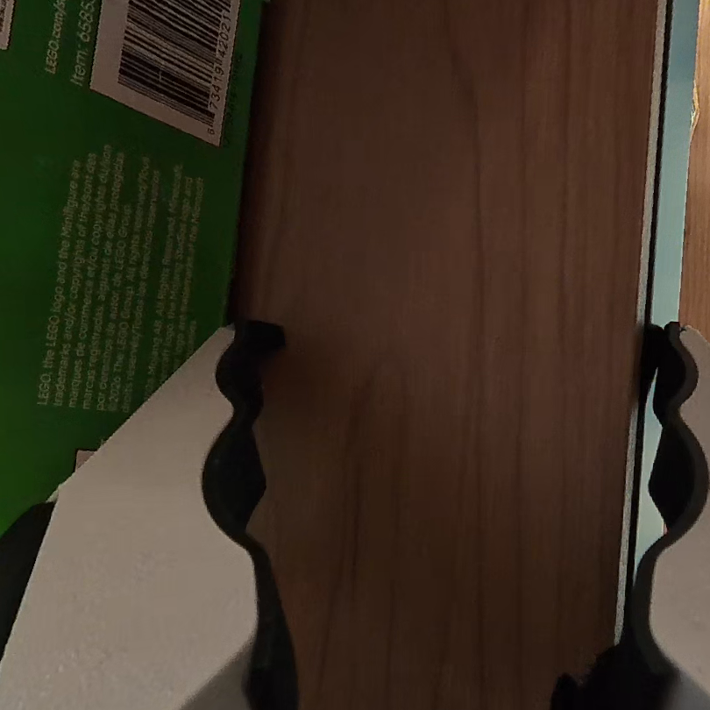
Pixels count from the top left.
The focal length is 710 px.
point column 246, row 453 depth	10.8 cm
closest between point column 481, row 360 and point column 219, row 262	Point column 481, row 360
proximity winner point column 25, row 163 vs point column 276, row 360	Point column 25, row 163
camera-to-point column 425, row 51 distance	14.4 cm
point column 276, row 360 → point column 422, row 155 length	5.2 cm
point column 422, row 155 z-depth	14.1 cm
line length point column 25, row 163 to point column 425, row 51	7.5 cm
